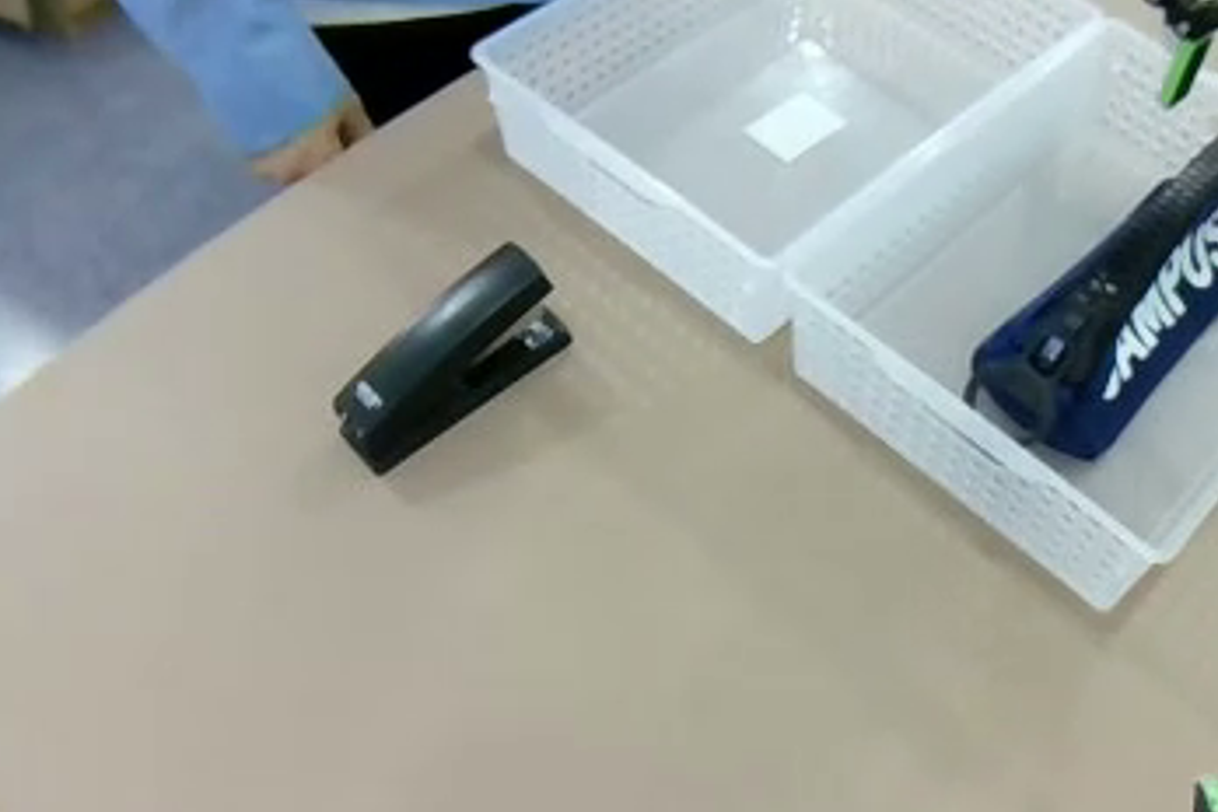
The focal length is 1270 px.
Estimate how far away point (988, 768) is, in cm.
52.4
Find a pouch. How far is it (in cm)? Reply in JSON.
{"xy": [1135, 295], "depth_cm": 55.7}
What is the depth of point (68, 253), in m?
1.804
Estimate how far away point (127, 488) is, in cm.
56.4
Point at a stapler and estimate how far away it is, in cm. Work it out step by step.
Location: (453, 358)
Opposite edges: (339, 434), (550, 283)
Span in pixels = sqrt((550 - 339)^2 + (434 - 283)^2) = 259 px
Physical span ≈ 11.9 cm
Depth = focal length * physical span / span in pixels = 1270 * 11.9 / 259 = 58.4 cm
